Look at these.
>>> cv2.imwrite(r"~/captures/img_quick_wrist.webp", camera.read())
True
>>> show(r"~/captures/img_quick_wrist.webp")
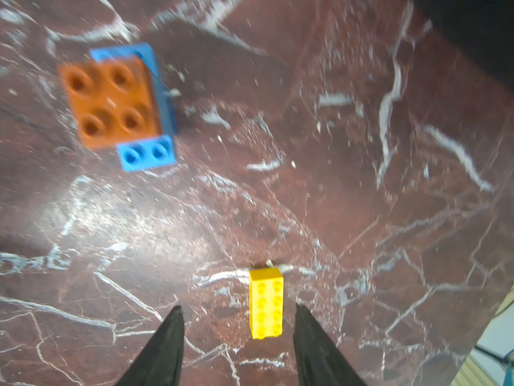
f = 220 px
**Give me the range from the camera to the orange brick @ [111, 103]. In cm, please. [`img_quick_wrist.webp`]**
The orange brick @ [111, 103] is at a depth of 8.8 centimetres.

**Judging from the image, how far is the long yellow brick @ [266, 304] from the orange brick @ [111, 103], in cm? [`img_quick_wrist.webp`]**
The Euclidean distance from the long yellow brick @ [266, 304] to the orange brick @ [111, 103] measures 20.9 centimetres.

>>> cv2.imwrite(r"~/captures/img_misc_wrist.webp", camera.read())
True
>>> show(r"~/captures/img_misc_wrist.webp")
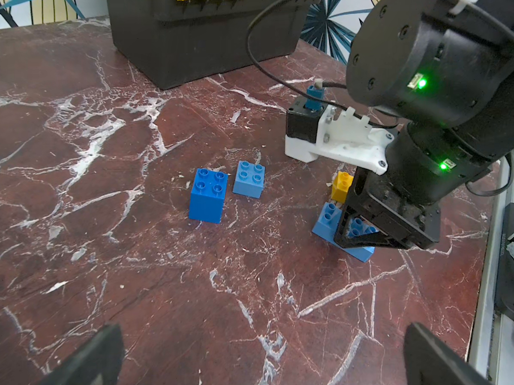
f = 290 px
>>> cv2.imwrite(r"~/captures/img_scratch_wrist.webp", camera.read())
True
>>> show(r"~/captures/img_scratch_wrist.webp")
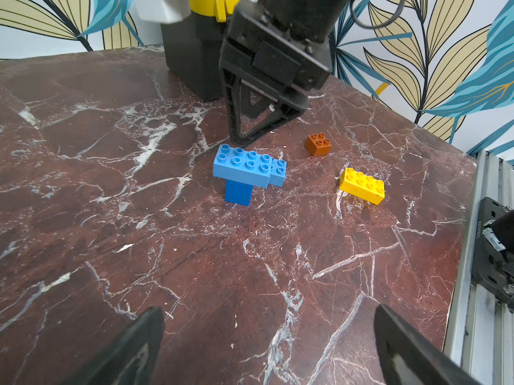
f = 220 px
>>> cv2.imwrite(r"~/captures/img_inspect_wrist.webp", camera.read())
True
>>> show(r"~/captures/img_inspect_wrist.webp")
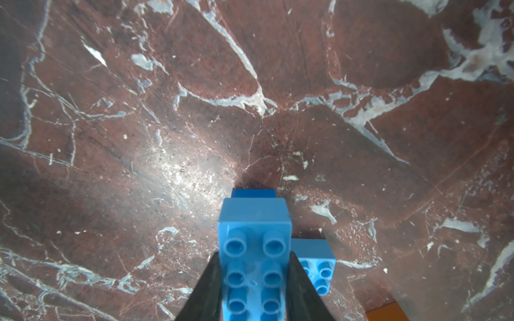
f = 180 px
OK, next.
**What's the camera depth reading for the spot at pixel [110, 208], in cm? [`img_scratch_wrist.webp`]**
The depth of the spot at pixel [110, 208] is 24.8 centimetres.

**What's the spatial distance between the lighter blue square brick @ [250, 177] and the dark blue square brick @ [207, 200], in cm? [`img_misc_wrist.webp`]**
The estimated distance from the dark blue square brick @ [207, 200] to the lighter blue square brick @ [250, 177] is 6.5 centimetres.

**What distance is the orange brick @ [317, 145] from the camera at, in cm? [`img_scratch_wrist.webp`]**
The orange brick @ [317, 145] lies at roughly 36.2 centimetres from the camera.

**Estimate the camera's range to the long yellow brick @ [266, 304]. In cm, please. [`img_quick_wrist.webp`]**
The camera sees the long yellow brick @ [266, 304] at a depth of 22.6 centimetres.

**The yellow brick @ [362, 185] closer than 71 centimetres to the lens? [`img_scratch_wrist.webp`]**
yes

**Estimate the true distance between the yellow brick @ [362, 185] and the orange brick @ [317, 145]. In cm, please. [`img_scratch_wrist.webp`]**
A straight line from the yellow brick @ [362, 185] to the orange brick @ [317, 145] would be 9.6 centimetres long.

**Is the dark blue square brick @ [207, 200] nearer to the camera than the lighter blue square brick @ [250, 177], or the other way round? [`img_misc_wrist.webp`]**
Between the dark blue square brick @ [207, 200] and the lighter blue square brick @ [250, 177], the nearer to the camera turns out to be the dark blue square brick.

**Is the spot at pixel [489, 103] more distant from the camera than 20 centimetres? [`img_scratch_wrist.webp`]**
yes

